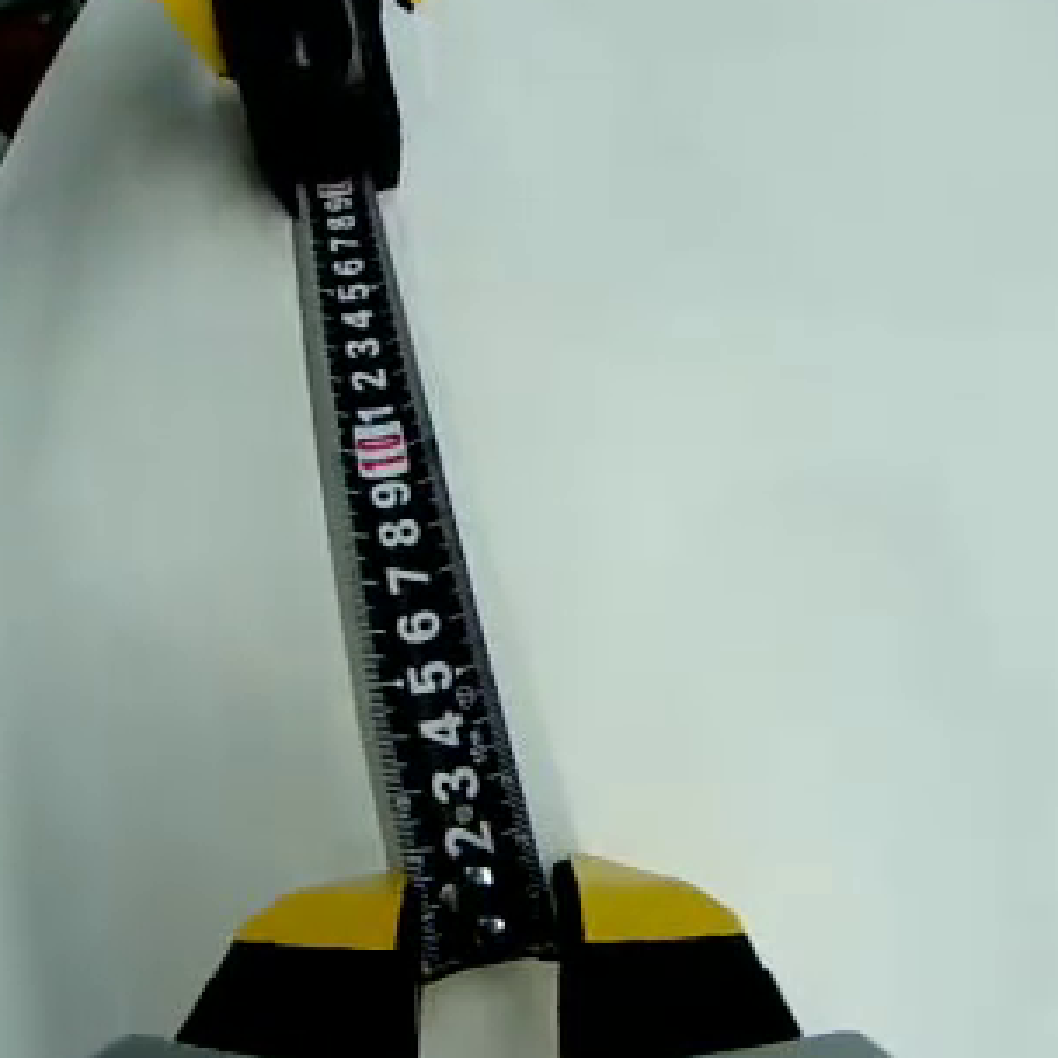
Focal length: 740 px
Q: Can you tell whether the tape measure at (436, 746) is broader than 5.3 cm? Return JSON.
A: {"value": false}
